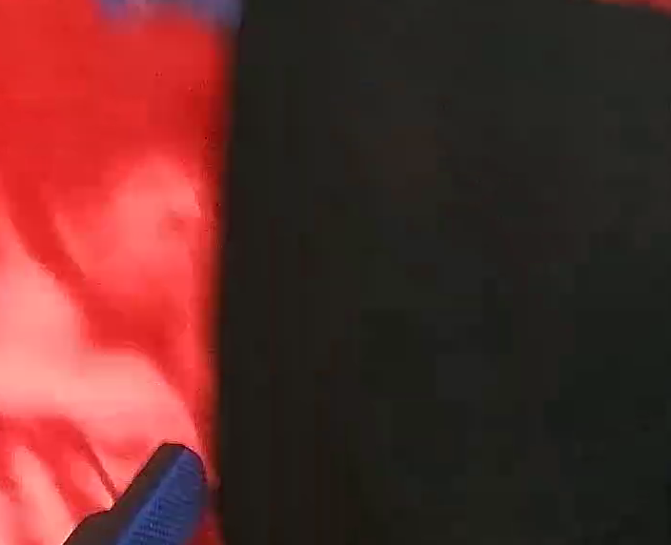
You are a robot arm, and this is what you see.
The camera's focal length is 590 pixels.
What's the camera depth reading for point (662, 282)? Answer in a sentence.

That's 14.5cm.

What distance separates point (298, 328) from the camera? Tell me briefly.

15.4cm from the camera.

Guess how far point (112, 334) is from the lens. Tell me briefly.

16.5cm or so.

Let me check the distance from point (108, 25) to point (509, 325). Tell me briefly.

~21.2cm

